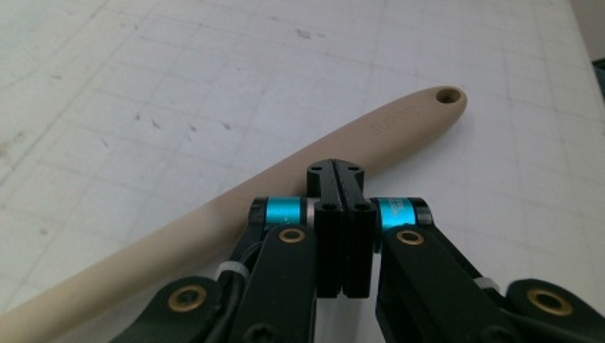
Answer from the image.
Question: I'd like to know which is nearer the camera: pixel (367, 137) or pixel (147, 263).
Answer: That would be pixel (147, 263).

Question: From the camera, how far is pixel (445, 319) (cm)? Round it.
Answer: Maybe 5 centimetres.

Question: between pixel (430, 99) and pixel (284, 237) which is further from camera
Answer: I think pixel (430, 99).

